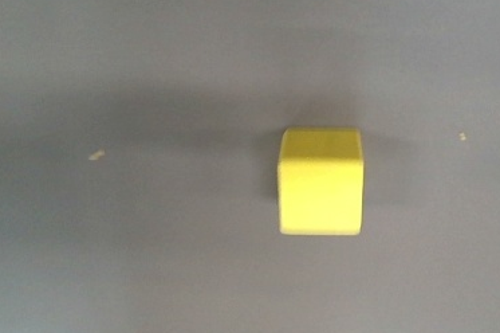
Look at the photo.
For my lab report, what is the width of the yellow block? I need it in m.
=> 0.049 metres
